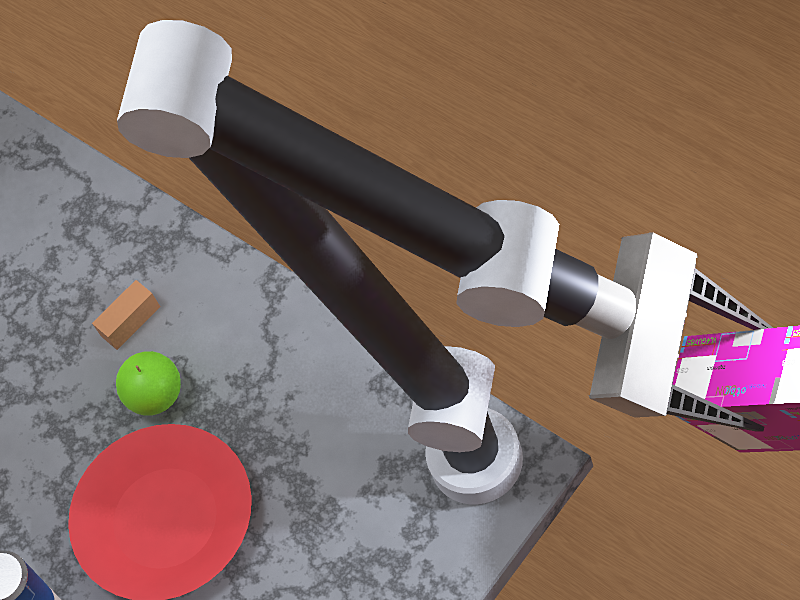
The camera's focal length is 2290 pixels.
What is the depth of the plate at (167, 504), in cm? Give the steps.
Physical size ≈ 17.9 cm
Opposite edges: (87, 574), (231, 451)
Size in pixels = √((231 − 87)² + (574 − 451)²) = 189 px
Depth = focal length × physical size / size in pixels = 2290 × 17.9 / 189 = 216.9 cm
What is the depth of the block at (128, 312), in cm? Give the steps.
Physical size ≈ 6.6 cm
Opposite edges: (103, 338), (149, 291)
Size in pixels = √((149 − 103)² + (338 − 291)²) = 66 px
Depth = focal length × physical size / size in pixels = 2290 × 6.6 / 66 = 229.0 cm
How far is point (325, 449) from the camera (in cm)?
220.0
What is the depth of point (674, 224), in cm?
324.8
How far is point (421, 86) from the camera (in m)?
3.43
